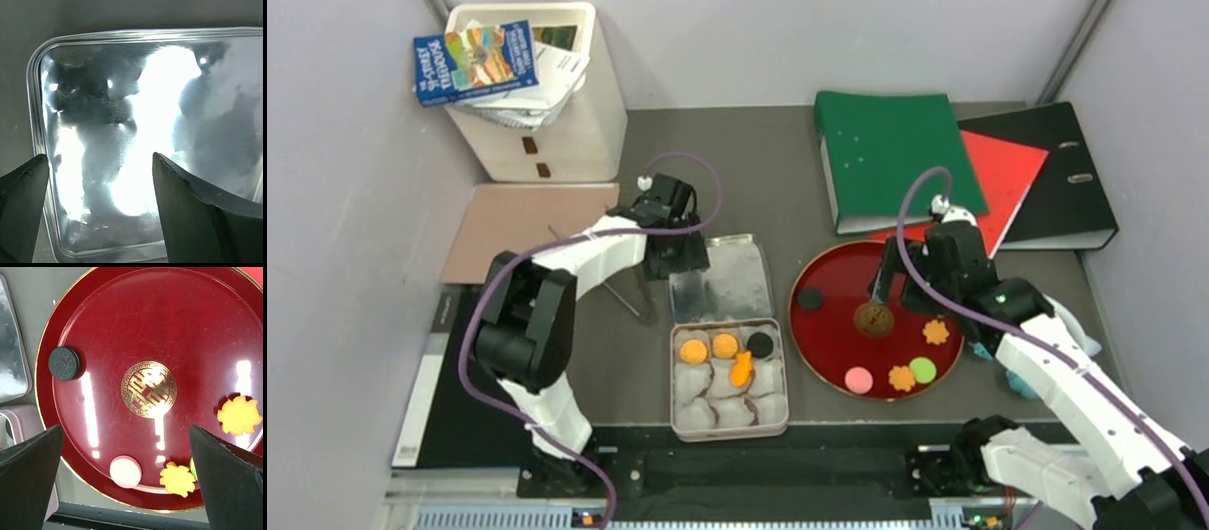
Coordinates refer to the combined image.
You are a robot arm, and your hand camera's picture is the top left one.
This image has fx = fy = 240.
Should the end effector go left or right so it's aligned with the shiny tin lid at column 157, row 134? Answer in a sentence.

Horizontally, the shiny tin lid at column 157, row 134 is offset from the gripper to the right.

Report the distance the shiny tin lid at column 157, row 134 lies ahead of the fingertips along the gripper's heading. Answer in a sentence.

In the pointing direction, the distance still to close between the jaws and the shiny tin lid at column 157, row 134 is 2.6 centimetres.

